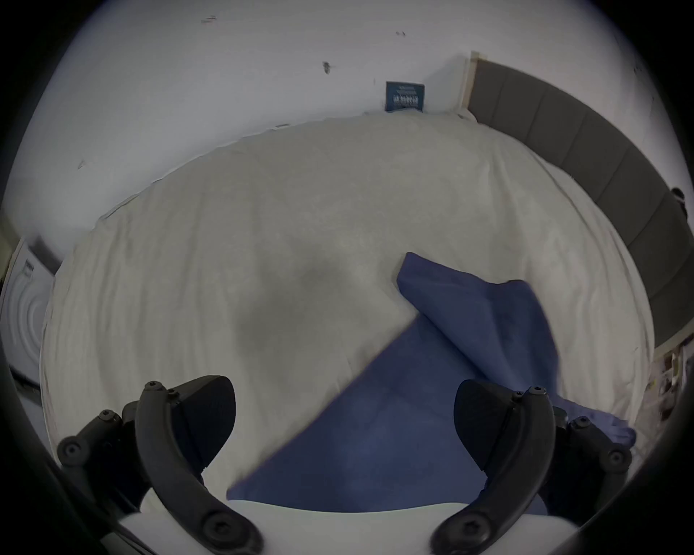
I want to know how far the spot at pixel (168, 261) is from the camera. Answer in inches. From the lens, the spot at pixel (168, 261) is about 8.6 in away.
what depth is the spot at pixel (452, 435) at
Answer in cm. The spot at pixel (452, 435) is at a depth of 11.2 cm.
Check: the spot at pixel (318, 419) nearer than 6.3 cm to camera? no
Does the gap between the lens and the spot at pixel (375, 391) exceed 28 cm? no
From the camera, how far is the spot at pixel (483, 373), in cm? The depth of the spot at pixel (483, 373) is 14.2 cm.
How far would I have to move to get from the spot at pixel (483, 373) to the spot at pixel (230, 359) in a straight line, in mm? Going straight from the spot at pixel (483, 373) to the spot at pixel (230, 359) covers 224 mm.
